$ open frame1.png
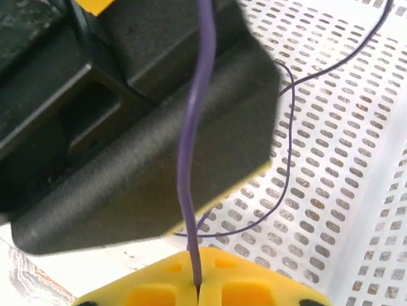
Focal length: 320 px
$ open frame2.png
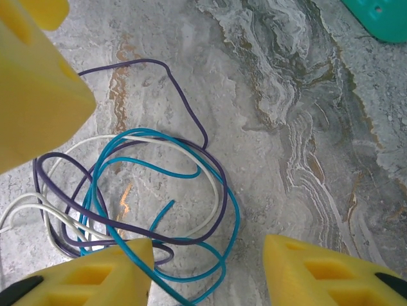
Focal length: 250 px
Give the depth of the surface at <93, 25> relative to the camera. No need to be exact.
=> The surface at <93, 25> is at a depth of 16 centimetres.
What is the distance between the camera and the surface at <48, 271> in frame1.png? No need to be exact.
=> The distance from the camera to the surface at <48, 271> in frame1.png is 23 centimetres.
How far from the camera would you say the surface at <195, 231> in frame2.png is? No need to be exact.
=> The distance between the lens and the surface at <195, 231> in frame2.png is 13 centimetres.
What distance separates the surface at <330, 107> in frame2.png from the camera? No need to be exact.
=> The distance between the lens and the surface at <330, 107> in frame2.png is 14 centimetres.
